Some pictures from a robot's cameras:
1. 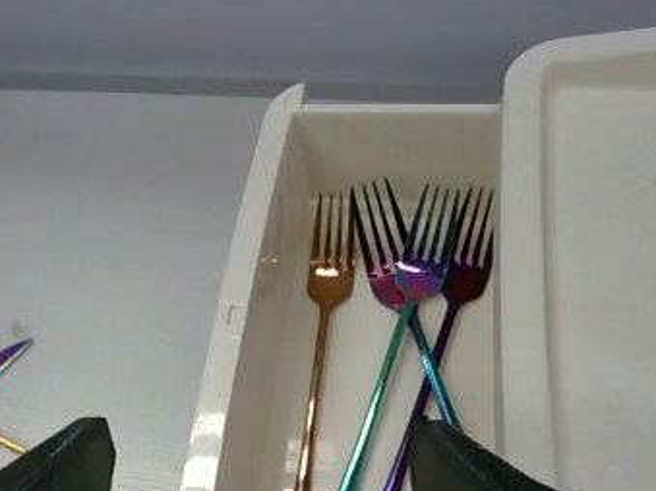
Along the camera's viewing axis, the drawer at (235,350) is 0.31 m out.
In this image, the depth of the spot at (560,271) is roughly 0.30 m.
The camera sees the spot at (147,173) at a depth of 0.66 m.
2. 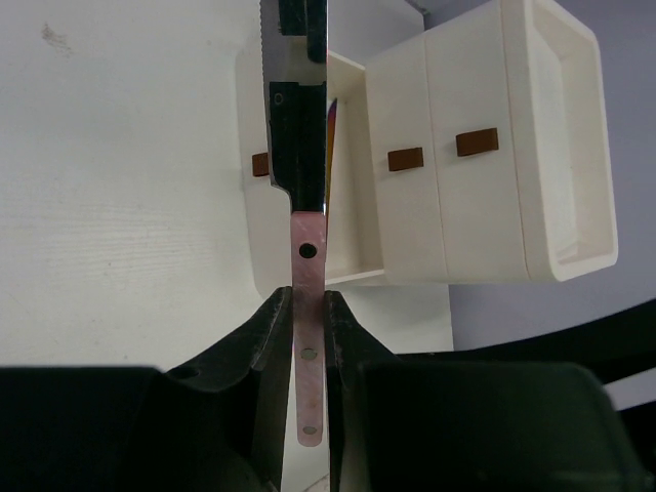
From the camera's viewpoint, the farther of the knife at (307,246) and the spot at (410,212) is the spot at (410,212).
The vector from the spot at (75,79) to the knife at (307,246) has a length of 0.28 m.
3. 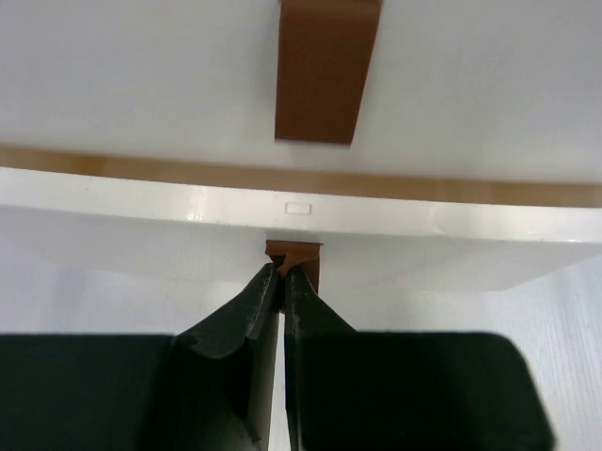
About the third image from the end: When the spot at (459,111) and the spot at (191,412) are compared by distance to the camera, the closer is the spot at (459,111).
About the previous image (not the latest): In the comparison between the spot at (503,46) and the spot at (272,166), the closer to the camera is the spot at (272,166).
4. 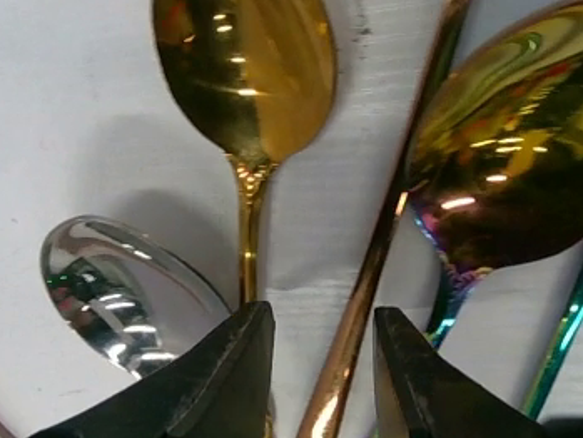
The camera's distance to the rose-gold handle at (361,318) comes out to 0.16 m.
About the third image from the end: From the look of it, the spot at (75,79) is 0.30 m from the camera.
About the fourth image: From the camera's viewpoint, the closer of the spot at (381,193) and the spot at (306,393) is the spot at (381,193).
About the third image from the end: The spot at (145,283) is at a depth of 0.33 m.
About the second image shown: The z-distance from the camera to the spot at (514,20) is 0.35 m.
